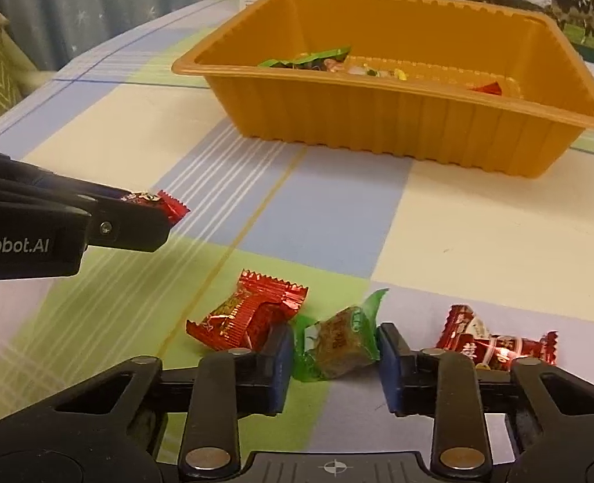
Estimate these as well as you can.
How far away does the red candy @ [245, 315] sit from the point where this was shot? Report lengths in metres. 0.161 m, roughly.
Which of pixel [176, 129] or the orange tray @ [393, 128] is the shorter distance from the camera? The nearer one is the orange tray @ [393, 128].
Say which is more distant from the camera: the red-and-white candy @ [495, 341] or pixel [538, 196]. Pixel [538, 196] is the farther one.
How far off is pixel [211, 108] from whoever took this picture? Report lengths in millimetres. 338 mm.
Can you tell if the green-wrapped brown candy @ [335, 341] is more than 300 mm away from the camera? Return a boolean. False
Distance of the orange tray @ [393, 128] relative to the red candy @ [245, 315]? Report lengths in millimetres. ~154 mm
